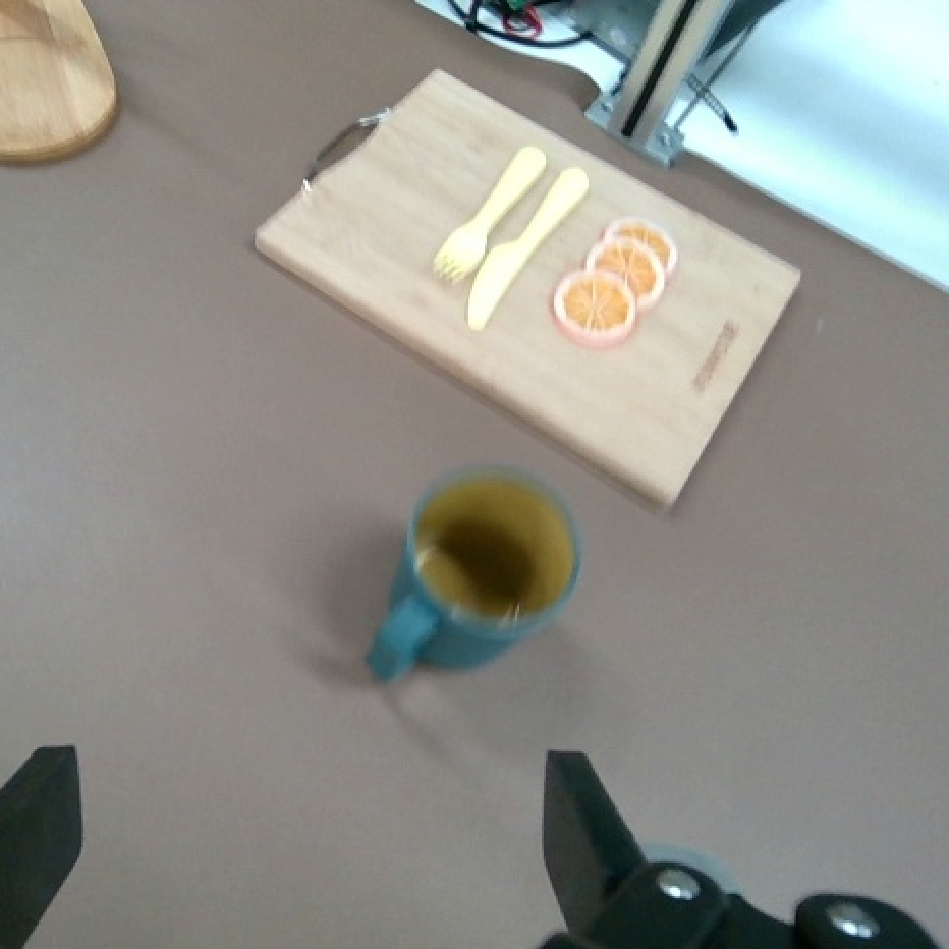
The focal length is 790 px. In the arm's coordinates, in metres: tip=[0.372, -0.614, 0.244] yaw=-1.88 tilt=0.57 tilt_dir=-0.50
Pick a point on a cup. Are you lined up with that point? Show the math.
Cup: pixel (487, 571)
Where the gripper would land: (283, 854)
Gap right in the image ≈ 0.112 m
Gap up in the image ≈ 0.146 m
Image right, in the arm's axes = (cos(yaw), sin(yaw)) = (cos(-1.88), sin(-1.88)) = (-0.304, -0.953)
Image up, in the arm's axes = (-sin(yaw), cos(yaw)) = (0.953, -0.304)
Move = gap right × image right + gap up × image up = 0.112 × (-0.304, -0.953) + 0.146 × (0.953, -0.304) = (0.105, -0.151) m
Target = tip + move = (0.372, -0.614) + (0.105, -0.151) = (0.477, -0.765) m
Distance to move = √(0.105² + (-0.151)²) = 0.184 m
Lined up (within 0.02 m)? 0.184 ≥ 0.02, so no
